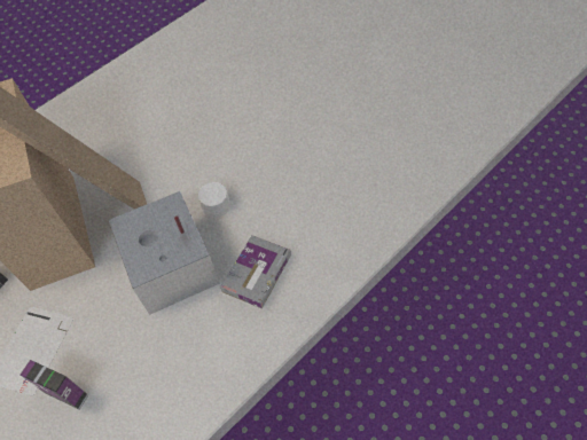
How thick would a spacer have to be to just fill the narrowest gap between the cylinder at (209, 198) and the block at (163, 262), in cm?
1.7 centimetres.
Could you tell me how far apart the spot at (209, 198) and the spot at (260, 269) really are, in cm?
10.6 centimetres.
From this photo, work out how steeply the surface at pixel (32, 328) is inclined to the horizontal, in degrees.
0°.
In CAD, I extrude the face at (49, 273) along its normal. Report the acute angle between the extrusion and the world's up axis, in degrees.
90°.
